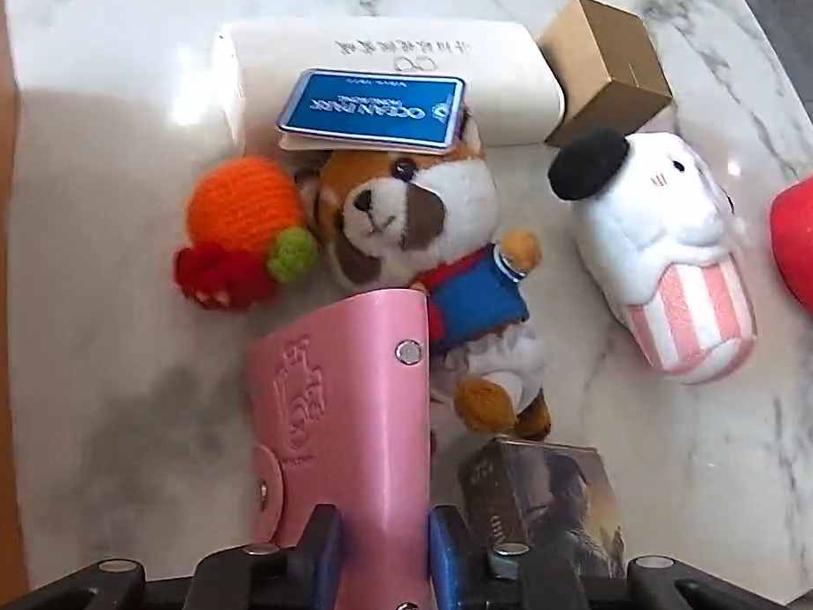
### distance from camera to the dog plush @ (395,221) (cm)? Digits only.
20.7

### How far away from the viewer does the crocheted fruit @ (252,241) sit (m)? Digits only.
0.210

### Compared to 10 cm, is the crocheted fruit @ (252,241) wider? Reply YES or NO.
NO

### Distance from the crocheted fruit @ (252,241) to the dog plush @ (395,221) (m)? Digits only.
0.047

